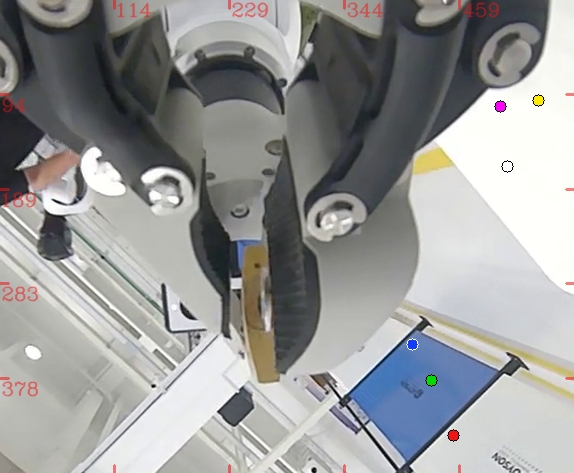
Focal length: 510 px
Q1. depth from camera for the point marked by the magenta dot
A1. ~0.56 m

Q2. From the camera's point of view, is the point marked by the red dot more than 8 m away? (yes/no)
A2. no

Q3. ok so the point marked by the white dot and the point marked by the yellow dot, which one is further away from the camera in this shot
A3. the point marked by the white dot

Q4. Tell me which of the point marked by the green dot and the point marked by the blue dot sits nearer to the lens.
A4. the point marked by the green dot

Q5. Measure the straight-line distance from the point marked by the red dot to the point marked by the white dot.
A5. ~3.07 m

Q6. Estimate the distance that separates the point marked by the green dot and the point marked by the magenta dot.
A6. ~3.66 m

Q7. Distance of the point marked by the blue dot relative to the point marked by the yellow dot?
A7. ~4.24 m

